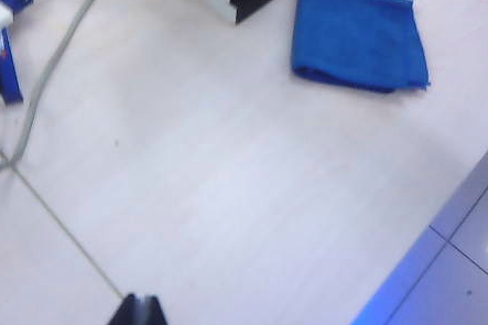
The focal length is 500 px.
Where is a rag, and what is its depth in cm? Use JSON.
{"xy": [359, 39], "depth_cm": 64.1}
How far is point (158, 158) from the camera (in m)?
0.551
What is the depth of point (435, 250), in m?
1.317
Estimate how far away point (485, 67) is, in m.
0.642
